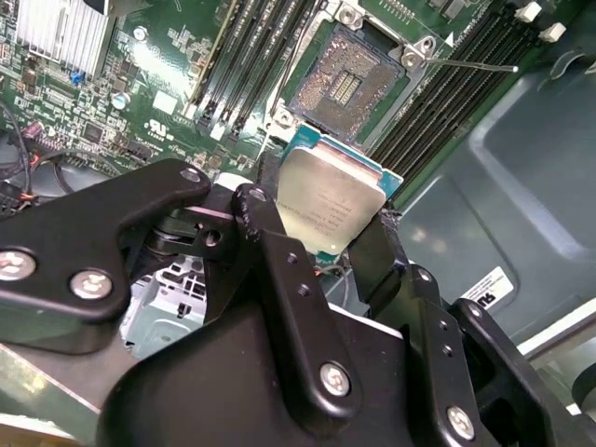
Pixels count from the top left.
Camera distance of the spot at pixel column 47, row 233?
6.4 cm from the camera.
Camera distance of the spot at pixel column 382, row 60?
22.1 cm from the camera.
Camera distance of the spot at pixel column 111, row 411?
5.1 cm from the camera.
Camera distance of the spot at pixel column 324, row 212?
14.8 cm from the camera.
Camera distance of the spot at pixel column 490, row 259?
19.4 cm from the camera.
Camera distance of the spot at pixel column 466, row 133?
25.2 cm from the camera.
